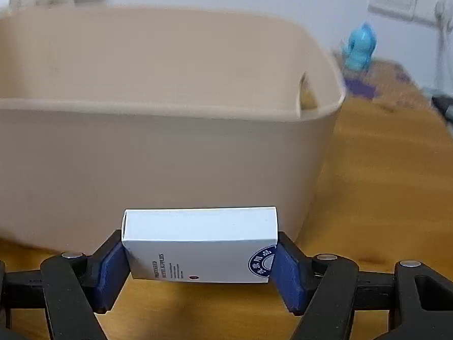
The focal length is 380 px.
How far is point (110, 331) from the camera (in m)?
0.191
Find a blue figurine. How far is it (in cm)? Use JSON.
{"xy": [358, 49], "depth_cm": 53.0}
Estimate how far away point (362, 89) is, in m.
0.484
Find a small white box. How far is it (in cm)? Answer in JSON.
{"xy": [200, 243], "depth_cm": 12.1}
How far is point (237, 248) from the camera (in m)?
0.122
